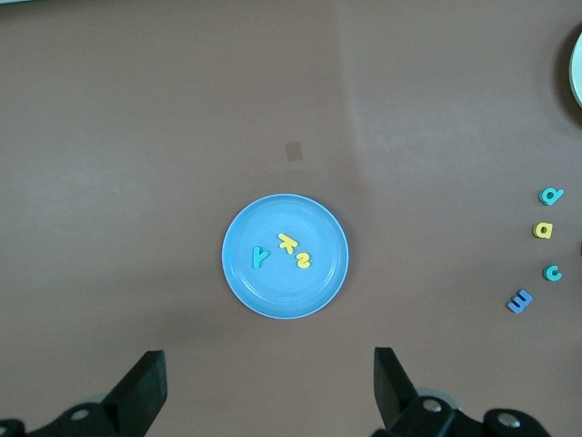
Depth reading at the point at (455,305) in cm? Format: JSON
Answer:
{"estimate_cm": 57.5}
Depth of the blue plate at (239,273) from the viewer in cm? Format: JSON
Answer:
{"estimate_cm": 56.7}
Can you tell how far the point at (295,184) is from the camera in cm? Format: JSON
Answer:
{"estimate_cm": 56.7}
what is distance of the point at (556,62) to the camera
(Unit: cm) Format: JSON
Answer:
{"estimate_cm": 54.8}
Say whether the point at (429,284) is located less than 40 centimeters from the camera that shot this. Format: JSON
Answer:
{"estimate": false}
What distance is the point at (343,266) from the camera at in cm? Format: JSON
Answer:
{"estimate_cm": 55.8}
